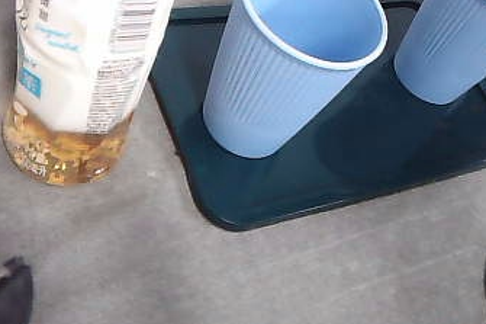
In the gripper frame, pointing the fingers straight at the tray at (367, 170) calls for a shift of 0.070 m to the right and 0.116 m down.
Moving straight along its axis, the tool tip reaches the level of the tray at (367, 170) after 0.288 m.
